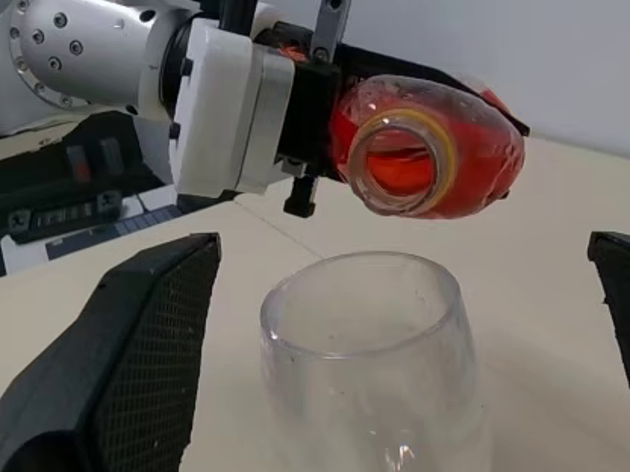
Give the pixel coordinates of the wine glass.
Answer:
[376, 397]

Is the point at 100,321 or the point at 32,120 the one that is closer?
the point at 100,321

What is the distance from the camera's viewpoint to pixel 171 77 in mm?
243

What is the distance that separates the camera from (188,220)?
0.73 m

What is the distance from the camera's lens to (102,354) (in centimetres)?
6.5

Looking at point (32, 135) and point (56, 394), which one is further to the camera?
point (32, 135)

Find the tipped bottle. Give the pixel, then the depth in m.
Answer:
[436,141], 0.178 m

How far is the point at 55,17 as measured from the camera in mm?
245

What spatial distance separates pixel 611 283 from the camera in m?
0.10

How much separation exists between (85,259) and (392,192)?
56.8 centimetres

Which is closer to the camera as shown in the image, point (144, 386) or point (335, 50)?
point (144, 386)

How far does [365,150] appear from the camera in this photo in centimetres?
18.7

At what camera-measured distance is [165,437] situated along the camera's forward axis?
0.08 meters

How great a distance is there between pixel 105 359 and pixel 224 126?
0.13 meters

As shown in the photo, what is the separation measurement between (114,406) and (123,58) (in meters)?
0.21

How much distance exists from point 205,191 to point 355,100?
2.35 inches

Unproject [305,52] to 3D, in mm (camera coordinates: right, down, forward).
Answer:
(-3, -70, 222)

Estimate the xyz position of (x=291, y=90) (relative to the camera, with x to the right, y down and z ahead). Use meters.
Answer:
(-0.008, -0.052, 0.210)

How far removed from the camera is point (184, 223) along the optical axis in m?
0.73
